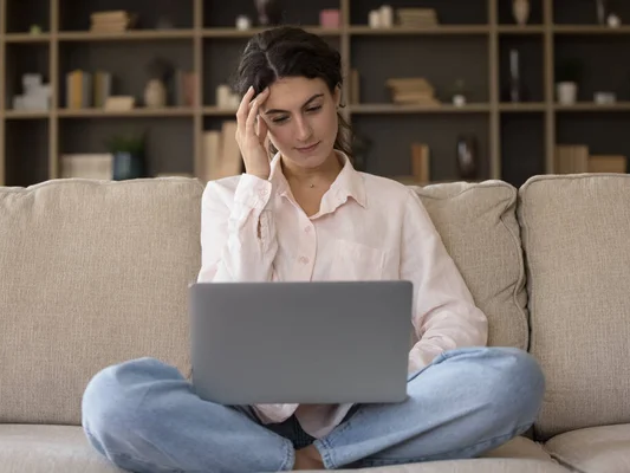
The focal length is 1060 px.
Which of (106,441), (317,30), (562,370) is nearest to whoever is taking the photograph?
(106,441)

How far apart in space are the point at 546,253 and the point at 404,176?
3143mm

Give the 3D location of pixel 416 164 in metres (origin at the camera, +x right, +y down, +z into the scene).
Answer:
(0.50, -0.35, 5.22)

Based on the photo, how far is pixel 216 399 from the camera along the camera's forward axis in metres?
1.58

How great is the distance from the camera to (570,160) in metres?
5.13

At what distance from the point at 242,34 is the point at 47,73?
106 cm

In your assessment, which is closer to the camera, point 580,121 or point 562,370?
point 562,370

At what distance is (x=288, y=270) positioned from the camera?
204 cm

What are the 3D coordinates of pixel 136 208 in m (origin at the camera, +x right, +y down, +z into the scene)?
(-0.37, -0.06, 2.17)

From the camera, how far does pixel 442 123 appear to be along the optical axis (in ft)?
17.4

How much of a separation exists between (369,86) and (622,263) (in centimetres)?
333

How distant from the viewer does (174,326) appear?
2.06 meters

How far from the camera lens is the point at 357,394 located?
1554mm

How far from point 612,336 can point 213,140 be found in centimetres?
333

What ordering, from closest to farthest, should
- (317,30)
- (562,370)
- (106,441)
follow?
(106,441) → (562,370) → (317,30)

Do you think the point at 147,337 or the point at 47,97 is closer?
the point at 147,337

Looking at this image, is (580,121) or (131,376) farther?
(580,121)

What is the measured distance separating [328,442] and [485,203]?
71 cm

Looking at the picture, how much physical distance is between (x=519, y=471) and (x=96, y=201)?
1061mm

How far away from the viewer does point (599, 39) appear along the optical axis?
17.2ft

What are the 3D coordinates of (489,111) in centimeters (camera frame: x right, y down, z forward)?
(84, -60, 508)

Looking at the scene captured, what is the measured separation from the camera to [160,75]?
5.28 meters

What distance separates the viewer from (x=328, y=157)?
2277 millimetres
